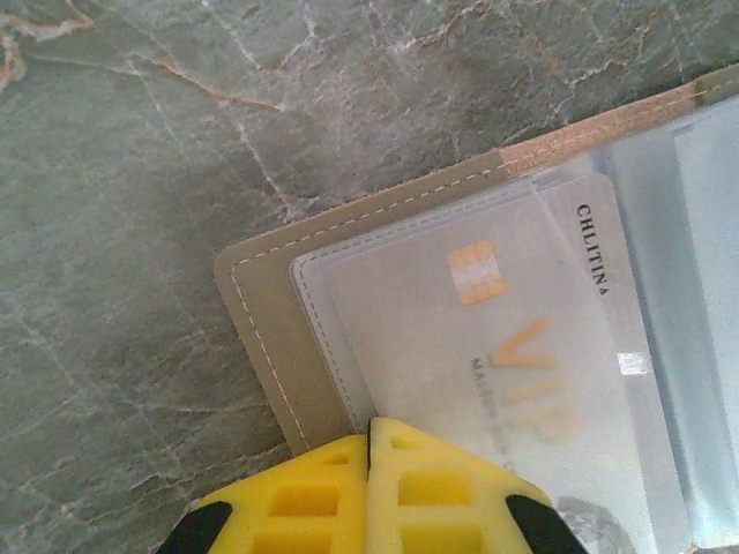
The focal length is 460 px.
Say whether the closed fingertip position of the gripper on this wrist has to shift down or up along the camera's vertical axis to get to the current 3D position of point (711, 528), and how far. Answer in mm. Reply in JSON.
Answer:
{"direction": "down", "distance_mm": 24}

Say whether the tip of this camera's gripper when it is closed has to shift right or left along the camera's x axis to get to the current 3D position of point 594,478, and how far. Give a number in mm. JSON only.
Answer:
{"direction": "right", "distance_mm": 49}

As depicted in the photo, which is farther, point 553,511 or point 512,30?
point 512,30

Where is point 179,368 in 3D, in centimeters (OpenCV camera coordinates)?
(-3.6, 1.8, 8.7)

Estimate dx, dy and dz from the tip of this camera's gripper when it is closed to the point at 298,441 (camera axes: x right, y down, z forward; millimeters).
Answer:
(-15, 0, 1)

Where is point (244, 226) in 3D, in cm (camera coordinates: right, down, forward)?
(-2.3, -1.0, 8.7)

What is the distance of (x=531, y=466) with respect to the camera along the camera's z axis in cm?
9.6

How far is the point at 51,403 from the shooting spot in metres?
0.08

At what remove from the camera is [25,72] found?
7.4 centimetres

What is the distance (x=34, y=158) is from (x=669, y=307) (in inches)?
4.97

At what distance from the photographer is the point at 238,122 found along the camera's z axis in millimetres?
84

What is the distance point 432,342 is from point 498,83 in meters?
0.06

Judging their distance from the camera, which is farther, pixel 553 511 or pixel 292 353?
pixel 292 353

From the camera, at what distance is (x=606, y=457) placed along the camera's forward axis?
3.88 inches

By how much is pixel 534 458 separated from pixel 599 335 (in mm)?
30

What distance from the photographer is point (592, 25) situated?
98 millimetres

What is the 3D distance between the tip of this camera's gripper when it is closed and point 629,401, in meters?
0.06

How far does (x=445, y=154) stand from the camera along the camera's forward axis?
94 millimetres

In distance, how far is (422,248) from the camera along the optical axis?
8.9 cm

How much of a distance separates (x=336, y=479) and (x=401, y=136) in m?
0.07

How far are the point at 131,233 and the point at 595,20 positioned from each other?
10.6cm

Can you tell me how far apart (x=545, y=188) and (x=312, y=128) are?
0.05 m

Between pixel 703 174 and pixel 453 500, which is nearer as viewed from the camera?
pixel 453 500

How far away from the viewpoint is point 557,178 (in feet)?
0.30

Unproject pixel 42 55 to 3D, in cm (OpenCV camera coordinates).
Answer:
(-5.3, -3.7, 7.5)
